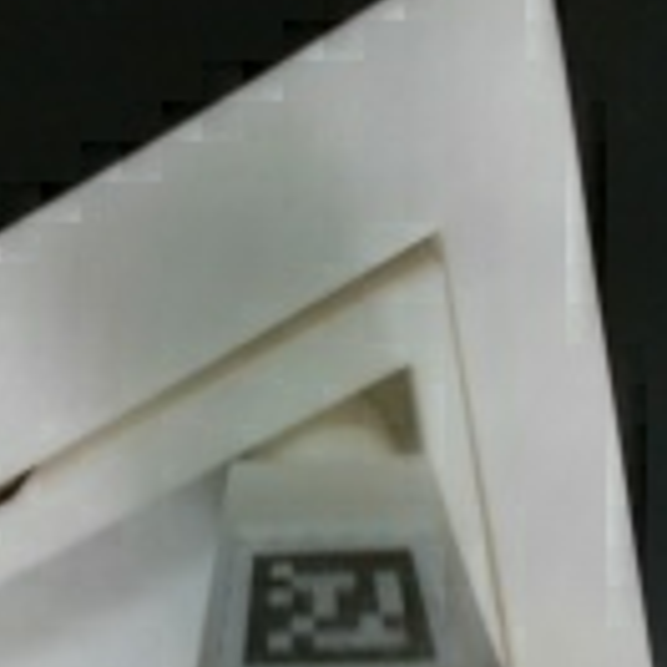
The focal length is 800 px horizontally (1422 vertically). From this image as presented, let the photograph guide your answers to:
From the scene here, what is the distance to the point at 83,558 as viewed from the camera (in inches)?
5.79

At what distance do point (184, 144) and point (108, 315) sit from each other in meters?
0.018

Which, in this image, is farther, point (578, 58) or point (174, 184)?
point (578, 58)

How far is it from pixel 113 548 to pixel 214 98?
0.051 metres

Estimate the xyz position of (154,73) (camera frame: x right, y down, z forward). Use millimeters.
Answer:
(-32, -26, 142)

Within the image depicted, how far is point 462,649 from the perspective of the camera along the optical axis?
0.268 feet

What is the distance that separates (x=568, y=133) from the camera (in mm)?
117

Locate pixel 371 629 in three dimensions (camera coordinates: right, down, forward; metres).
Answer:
(0.004, 0.018, 0.086)

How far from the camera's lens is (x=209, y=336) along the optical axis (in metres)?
0.118

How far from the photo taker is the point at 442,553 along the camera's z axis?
0.325 feet

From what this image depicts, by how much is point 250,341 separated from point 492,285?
0.036 meters

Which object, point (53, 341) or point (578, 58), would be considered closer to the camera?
point (53, 341)

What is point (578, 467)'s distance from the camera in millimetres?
121

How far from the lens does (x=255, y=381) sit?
0.390 feet

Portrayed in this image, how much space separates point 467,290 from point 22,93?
8.1 centimetres

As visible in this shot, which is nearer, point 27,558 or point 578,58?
point 27,558

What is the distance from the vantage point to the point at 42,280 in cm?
11.6

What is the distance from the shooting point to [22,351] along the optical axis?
4.62 inches

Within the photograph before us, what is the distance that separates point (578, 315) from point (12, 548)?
0.087 m

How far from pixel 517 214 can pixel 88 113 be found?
0.075 m

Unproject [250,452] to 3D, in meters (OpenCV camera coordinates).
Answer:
(-0.014, 0.011, 0.133)
